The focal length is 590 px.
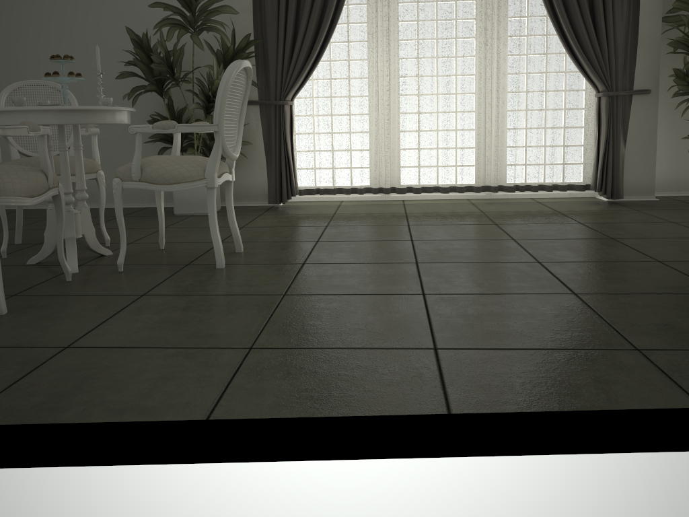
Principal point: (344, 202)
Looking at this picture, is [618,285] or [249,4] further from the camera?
[249,4]

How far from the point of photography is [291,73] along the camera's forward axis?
5088 mm

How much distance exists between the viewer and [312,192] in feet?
17.9

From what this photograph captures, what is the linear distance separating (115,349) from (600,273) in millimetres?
2099

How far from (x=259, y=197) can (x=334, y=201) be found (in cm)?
72

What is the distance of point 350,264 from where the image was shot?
306cm

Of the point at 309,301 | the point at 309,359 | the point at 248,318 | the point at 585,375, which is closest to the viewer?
the point at 585,375

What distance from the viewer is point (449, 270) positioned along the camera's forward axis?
2.87 metres

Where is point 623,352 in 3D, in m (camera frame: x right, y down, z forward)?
(0.84, 0.45, 1.80)

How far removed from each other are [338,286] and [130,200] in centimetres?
366

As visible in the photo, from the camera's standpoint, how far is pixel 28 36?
18.1 ft

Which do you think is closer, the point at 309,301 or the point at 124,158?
the point at 309,301

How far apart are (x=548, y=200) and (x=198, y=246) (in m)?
3.33

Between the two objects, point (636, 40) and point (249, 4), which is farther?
point (249, 4)

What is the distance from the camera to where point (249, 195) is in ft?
18.3

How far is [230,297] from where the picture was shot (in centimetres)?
249

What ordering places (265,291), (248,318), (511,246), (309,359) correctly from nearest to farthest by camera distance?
1. (309,359)
2. (248,318)
3. (265,291)
4. (511,246)

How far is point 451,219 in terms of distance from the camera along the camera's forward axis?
444 centimetres

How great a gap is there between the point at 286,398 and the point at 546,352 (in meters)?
0.81

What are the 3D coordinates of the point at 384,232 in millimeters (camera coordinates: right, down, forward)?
(267, 202, 3963)

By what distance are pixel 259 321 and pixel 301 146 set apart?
3.35 m

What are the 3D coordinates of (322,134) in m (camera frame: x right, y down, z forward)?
(-0.20, -0.62, 5.40)

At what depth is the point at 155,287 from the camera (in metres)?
2.68
